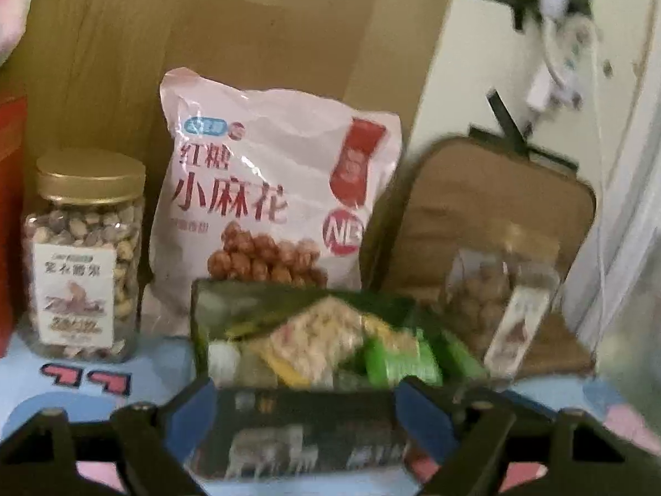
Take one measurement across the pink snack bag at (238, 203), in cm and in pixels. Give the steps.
Actual size ≈ 19.4 cm
Endpoints: (159, 199), (372, 212)
Size in pixels = √((372 - 159)² + (212 - 199)²) = 213 px
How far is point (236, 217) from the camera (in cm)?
33.0
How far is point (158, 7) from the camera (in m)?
0.280
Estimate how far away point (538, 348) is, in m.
0.499
